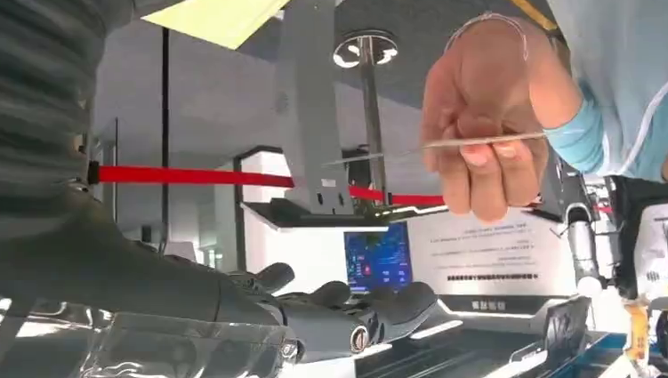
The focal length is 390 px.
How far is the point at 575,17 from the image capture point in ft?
2.119

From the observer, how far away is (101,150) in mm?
3391

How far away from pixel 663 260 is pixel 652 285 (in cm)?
11.0

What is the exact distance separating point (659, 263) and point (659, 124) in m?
1.230

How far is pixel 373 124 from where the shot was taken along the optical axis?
7.049ft

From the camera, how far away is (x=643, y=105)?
56.3 cm

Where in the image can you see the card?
(437,145)

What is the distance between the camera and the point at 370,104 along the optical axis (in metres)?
2.160

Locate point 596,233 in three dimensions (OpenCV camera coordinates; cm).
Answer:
(114.4, 19.4, 163.0)

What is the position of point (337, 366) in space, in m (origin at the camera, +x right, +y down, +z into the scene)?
(0.041, 1.930, 4.107)

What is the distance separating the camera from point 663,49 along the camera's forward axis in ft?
1.768

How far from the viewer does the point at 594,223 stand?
163.0cm

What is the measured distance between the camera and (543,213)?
3175mm
